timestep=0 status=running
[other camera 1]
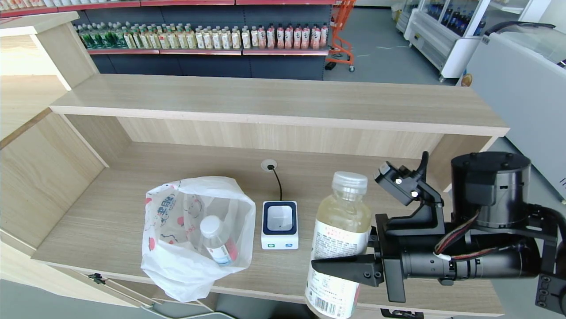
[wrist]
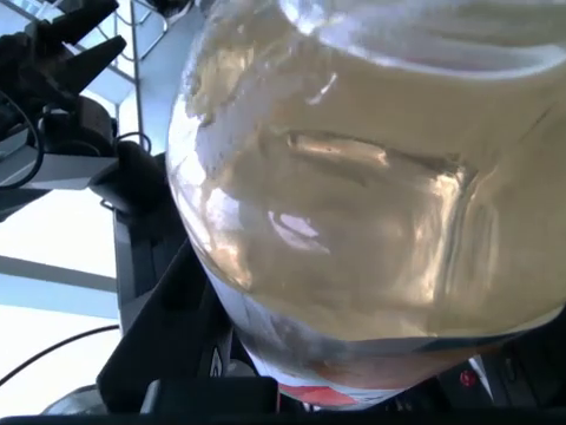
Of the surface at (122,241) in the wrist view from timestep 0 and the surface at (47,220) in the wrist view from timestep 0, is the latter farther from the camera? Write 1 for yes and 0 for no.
1
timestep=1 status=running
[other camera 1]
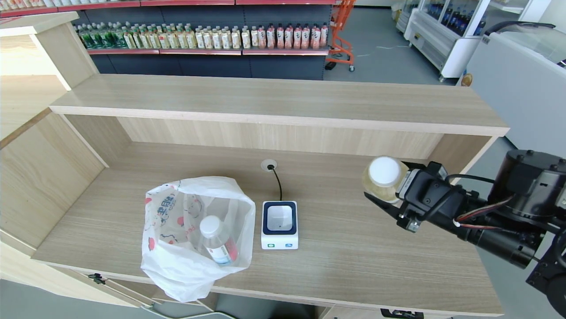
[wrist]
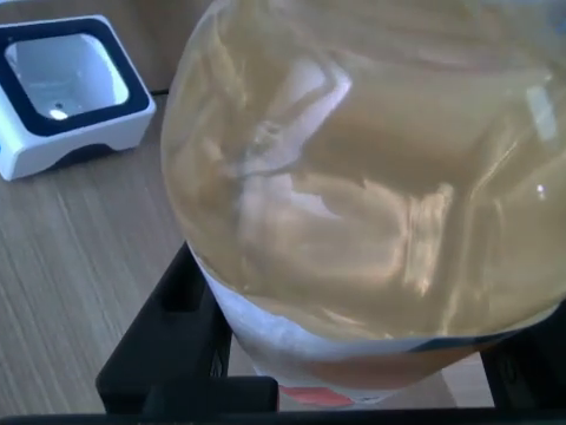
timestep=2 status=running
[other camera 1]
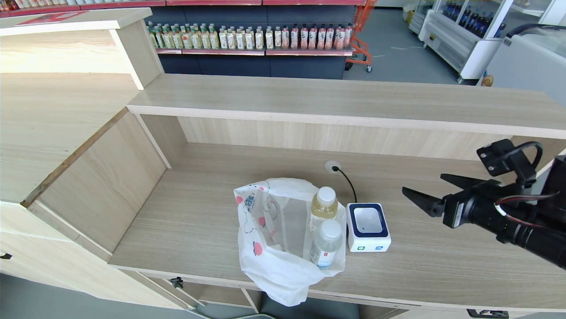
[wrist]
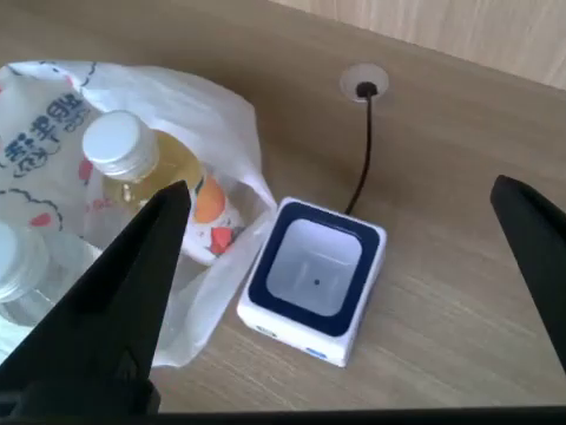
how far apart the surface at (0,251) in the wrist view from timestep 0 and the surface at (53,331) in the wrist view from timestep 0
0.41 metres.
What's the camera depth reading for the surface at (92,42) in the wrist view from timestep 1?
0.33 metres.
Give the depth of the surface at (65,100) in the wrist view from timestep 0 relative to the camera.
0.38 metres.
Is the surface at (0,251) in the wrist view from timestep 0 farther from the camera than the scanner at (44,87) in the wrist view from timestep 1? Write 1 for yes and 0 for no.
1
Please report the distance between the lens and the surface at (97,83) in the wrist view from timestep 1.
0.32 metres.
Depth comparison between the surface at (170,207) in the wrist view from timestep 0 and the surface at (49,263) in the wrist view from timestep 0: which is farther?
The surface at (49,263) in the wrist view from timestep 0.
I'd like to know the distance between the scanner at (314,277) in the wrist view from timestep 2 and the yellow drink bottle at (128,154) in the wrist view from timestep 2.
0.16 metres.
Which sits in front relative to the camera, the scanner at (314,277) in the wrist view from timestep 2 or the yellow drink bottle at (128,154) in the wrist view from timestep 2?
The yellow drink bottle.
